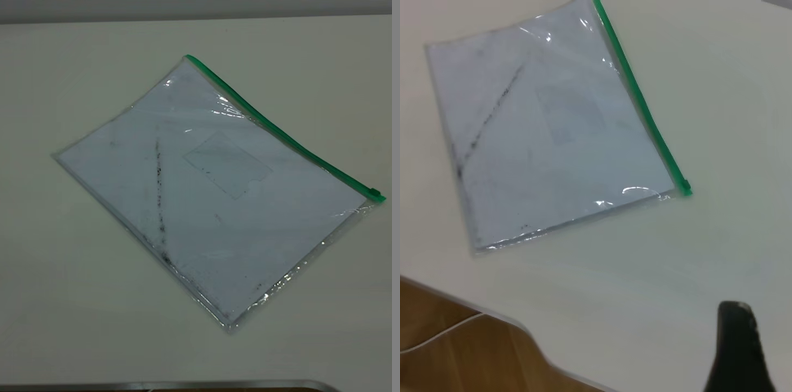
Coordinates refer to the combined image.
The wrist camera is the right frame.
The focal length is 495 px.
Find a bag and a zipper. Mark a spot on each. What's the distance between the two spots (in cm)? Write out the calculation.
Bag: at (551, 139), depth ≈ 57.8 cm
Zipper: at (642, 106), depth ≈ 61.5 cm
Difference in the image plane ≈ 11.5 cm
Depth difference = 61.5 - 57.8 = 3.7 cm
Total distance = √(difference in the image plane² + depth difference²) = √(11.5² + 3.7²) = 12.1 cm
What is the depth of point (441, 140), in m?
0.566
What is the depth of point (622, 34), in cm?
68.3
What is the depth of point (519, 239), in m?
0.508
